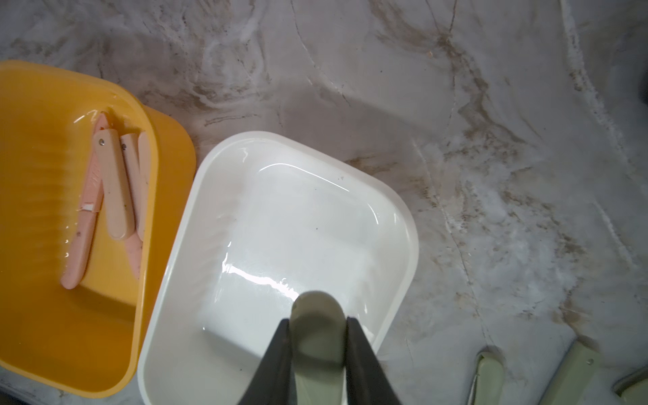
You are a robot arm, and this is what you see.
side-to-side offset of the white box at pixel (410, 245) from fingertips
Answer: 5.9 cm to the right
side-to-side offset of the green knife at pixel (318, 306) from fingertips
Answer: 0.1 cm to the left
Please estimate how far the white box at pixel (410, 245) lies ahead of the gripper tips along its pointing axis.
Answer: 6.0 cm
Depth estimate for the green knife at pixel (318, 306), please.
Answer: 8.4 cm
